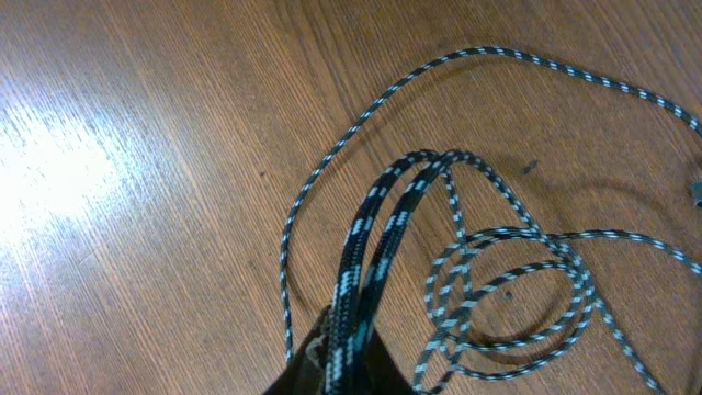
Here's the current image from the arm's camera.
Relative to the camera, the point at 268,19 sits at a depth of 232 mm.
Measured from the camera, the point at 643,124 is 213 mm away.
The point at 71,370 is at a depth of 222 mm.
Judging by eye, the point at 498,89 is 219 mm from the camera.
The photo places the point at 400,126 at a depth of 221 mm.
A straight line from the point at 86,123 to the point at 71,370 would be 158 mm long.
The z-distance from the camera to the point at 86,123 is 234 mm.
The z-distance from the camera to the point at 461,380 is 208 mm.
